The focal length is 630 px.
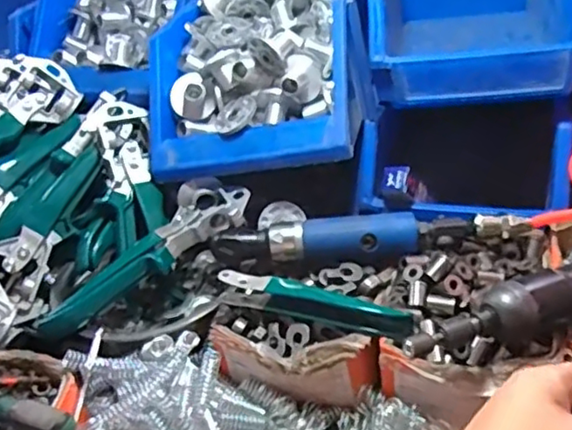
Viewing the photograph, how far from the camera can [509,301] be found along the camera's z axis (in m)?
0.434

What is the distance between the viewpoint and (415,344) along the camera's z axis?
417 millimetres

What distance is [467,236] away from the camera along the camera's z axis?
1.757 feet

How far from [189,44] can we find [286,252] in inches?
9.84

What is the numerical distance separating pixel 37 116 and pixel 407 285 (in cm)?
43.5

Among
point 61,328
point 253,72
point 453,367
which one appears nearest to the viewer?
point 453,367

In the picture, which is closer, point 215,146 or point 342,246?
point 342,246

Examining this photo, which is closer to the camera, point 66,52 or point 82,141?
point 82,141

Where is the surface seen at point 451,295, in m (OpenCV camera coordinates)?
(0.130, 0.063, 0.492)

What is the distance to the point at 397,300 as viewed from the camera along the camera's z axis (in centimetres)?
50.8

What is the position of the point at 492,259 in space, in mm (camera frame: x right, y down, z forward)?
(173, 37, 525)

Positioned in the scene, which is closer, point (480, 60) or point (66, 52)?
point (480, 60)

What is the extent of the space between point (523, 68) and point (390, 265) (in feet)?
0.686

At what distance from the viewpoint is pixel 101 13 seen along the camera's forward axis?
0.752m

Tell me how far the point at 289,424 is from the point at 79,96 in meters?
0.438

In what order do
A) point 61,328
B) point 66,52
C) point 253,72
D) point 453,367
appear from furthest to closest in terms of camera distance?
point 66,52 → point 253,72 → point 61,328 → point 453,367

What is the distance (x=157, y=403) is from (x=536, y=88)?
410mm

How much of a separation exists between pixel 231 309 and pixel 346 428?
0.432ft

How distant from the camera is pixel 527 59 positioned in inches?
21.12

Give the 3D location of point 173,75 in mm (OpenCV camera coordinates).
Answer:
(-113, -140, 626)

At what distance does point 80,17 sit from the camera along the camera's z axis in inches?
30.07

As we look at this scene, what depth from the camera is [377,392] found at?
1.588ft

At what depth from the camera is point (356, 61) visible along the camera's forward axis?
0.592 metres
